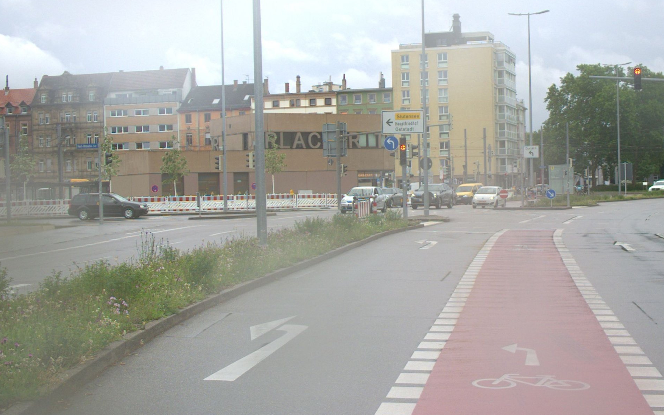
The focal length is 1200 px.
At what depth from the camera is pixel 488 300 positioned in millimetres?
16421

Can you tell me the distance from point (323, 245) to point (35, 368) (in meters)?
16.7

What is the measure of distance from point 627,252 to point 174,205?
5082cm

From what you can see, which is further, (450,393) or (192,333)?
(192,333)

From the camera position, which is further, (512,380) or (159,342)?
(159,342)

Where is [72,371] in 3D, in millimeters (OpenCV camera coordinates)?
(-1997, 1250, 9199)

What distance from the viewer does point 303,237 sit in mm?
28976

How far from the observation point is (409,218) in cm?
4094

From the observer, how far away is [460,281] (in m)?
19.7

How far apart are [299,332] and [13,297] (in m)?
3.02

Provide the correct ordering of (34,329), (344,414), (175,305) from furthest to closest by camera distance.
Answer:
(175,305)
(34,329)
(344,414)

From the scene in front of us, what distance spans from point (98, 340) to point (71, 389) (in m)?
2.04

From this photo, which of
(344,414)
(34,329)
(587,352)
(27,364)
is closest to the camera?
(344,414)

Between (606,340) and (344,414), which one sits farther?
(606,340)

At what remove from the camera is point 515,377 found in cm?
986

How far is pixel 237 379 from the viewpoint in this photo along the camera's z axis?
9.59 metres

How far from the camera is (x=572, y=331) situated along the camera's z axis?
13.1m

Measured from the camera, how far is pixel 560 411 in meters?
8.36

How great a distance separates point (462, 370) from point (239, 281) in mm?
7676

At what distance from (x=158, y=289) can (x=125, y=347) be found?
4.11 m

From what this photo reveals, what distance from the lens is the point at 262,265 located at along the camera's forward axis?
19.3 metres

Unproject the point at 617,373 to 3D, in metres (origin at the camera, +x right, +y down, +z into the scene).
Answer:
(2.41, 1.39, 10.14)

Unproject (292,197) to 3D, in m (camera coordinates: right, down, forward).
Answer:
(-2.57, -0.63, 77.72)
